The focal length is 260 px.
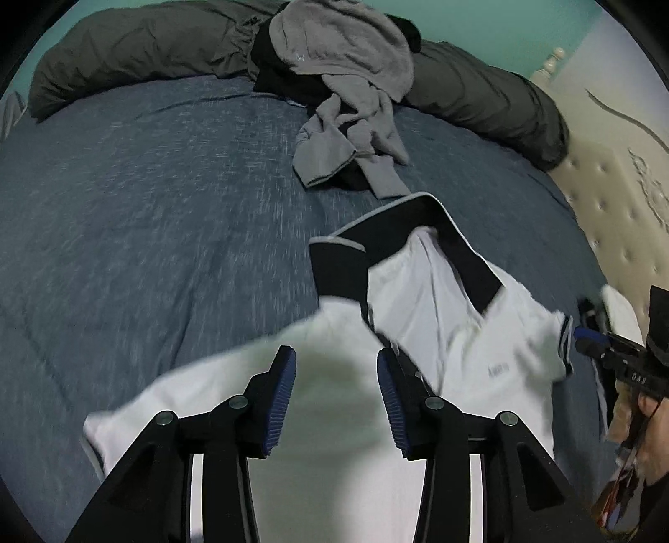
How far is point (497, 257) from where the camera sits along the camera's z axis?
0.378m

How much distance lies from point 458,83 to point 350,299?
69.8 cm

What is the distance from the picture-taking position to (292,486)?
16.3 cm

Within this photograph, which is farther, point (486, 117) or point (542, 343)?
point (486, 117)

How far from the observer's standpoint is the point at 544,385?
276mm

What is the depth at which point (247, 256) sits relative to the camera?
0.243 m

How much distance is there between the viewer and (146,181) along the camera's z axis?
236 mm

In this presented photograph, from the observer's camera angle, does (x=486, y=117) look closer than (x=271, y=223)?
No

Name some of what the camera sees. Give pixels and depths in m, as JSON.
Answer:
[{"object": "blue bed cover", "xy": [146, 201], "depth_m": 0.227}, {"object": "crumpled grey garment", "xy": [347, 84], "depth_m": 0.360}]

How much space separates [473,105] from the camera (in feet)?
1.698

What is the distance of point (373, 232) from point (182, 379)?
239 mm

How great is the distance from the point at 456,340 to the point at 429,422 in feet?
0.717

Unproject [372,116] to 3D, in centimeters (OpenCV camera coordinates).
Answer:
(7.0, -30.8, 40.1)

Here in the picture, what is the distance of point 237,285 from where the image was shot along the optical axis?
22.6 cm

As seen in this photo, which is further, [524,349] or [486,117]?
[486,117]

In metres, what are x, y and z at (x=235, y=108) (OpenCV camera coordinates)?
(-0.170, -0.297, 0.341)

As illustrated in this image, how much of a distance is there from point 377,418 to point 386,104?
52.5cm

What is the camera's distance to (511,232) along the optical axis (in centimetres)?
43.2
